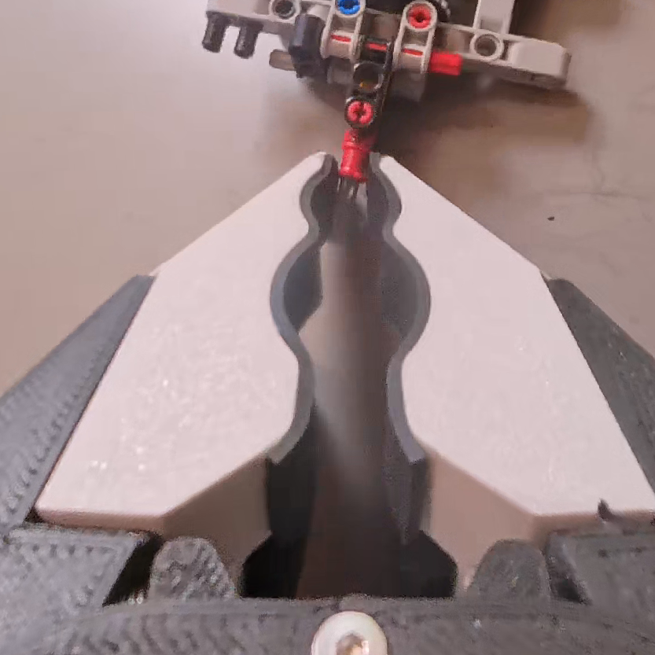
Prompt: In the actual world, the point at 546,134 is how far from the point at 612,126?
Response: Approx. 15mm.

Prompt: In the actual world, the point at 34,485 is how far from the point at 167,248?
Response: Approx. 99mm.

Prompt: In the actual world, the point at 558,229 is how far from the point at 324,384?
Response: Approx. 65mm.

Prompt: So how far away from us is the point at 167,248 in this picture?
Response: Approx. 164mm.

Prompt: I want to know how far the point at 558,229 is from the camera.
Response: Approx. 141mm.

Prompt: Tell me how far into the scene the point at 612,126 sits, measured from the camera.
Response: Approx. 141mm.

